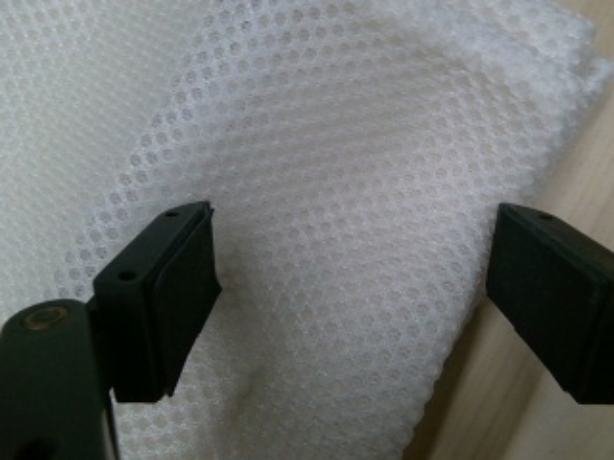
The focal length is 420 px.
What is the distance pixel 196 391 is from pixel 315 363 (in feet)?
0.097

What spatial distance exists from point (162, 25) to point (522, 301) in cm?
12.5

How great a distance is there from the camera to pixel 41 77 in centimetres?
12.8

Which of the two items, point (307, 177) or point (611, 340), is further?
point (307, 177)

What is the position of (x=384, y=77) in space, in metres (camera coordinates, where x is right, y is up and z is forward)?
(0.019, 0.038, 0.102)

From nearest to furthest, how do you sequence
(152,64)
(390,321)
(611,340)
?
(611,340)
(390,321)
(152,64)

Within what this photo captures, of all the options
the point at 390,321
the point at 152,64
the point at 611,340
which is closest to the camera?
the point at 611,340

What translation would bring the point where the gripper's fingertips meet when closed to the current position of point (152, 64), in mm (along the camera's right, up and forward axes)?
(-57, 48, 6)

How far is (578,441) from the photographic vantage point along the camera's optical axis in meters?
0.104

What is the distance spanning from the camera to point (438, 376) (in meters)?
0.101

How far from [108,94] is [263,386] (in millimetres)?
92

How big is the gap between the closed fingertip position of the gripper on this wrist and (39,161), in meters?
0.096

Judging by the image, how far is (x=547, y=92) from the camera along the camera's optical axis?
3.63 inches

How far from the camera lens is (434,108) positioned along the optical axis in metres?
0.100

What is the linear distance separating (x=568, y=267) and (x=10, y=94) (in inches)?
6.08

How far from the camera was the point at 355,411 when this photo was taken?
0.316 feet

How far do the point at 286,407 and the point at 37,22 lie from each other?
0.133 meters

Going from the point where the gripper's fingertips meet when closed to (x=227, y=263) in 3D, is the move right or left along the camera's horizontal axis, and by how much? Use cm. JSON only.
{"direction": "left", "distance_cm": 3.4}

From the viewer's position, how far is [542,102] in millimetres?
93

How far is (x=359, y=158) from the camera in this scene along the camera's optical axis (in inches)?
4.03

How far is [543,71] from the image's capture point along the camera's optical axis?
9.3 centimetres

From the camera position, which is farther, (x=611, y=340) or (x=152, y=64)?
(x=152, y=64)

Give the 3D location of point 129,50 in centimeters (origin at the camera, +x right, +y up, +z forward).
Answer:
(-5.2, 5.2, 12.3)

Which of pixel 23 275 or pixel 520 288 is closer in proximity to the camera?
pixel 520 288

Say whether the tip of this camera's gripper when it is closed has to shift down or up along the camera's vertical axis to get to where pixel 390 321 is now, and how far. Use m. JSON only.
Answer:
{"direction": "down", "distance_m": 0.019}

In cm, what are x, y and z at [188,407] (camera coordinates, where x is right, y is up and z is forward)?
(-2.8, -4.3, 10.1)

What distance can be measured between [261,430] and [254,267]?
1.55 inches
